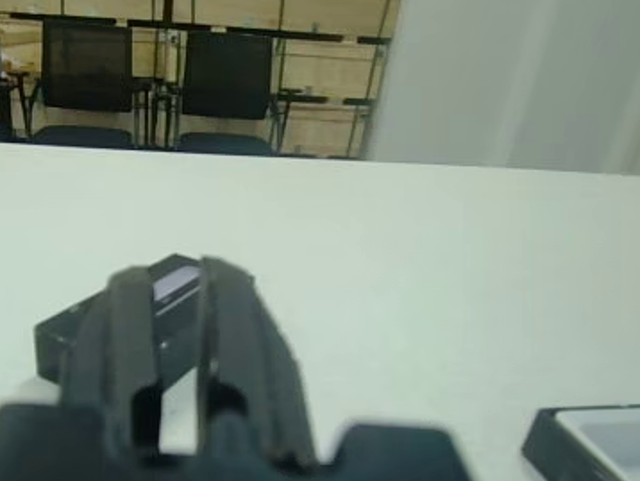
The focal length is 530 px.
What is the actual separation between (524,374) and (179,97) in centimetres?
272.6

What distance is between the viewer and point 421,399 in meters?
0.25

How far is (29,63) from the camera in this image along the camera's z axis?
251.0 centimetres

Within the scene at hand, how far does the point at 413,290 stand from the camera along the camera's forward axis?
0.37 meters

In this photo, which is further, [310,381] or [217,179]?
[217,179]

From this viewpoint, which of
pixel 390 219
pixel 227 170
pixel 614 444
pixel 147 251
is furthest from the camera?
pixel 227 170

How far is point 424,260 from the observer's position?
425 mm

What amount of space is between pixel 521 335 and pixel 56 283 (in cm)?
27.5

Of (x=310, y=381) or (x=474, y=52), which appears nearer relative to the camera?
(x=310, y=381)

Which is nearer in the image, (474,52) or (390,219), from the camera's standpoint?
(390,219)

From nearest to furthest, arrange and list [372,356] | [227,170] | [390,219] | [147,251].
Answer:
[372,356] < [147,251] < [390,219] < [227,170]

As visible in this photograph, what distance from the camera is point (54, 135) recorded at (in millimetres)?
2247

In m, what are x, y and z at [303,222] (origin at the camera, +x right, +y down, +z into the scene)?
(-0.015, -0.015, 0.467)

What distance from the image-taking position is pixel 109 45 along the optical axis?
257.7cm

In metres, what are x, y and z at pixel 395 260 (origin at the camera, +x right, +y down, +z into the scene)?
(0.055, 0.016, 0.417)

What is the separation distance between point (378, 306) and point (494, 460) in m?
0.13

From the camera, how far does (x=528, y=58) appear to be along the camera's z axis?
9.121ft

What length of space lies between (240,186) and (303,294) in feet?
0.78

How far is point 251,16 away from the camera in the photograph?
110.96 inches

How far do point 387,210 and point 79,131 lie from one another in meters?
2.22

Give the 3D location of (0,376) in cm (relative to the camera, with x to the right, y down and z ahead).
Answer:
(-14.0, 5.9, 20.7)

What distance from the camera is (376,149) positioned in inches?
122.30

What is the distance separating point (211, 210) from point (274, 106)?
8.564ft
